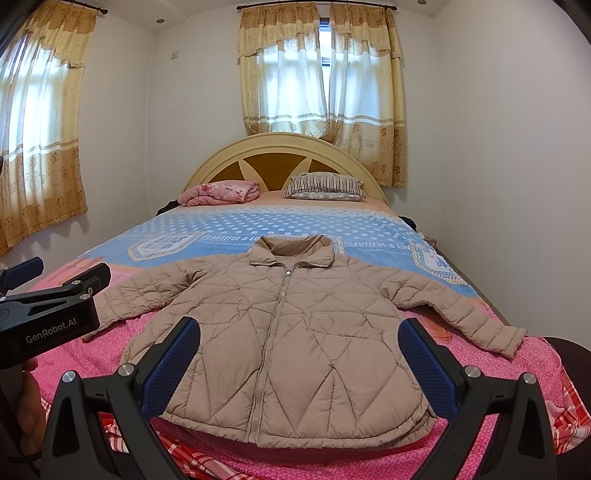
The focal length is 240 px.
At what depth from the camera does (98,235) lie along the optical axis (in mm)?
1571

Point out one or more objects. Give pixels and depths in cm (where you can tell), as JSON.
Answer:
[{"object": "beige quilted jacket", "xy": [295, 332], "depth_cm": 38.7}, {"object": "red checked blanket", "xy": [203, 460]}]

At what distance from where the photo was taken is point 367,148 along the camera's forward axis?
192.6cm

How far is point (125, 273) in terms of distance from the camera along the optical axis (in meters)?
0.651

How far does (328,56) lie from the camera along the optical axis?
169.0 centimetres

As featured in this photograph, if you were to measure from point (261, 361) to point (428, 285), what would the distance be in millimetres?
442

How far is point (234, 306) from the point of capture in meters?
0.450

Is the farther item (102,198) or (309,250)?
(102,198)

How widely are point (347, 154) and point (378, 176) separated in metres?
0.338

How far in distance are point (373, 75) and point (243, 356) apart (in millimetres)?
2291

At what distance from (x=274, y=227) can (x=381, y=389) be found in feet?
2.956

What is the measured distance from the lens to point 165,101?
1960 mm

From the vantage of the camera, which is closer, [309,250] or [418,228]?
[309,250]

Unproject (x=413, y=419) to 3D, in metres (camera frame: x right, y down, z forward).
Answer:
(0.153, 0.231, 0.216)

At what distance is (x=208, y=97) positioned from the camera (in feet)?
6.364

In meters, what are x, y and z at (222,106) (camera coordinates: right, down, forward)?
(-0.705, -1.292, 1.968)

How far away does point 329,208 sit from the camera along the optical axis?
148.9 centimetres

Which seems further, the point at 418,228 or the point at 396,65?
the point at 418,228
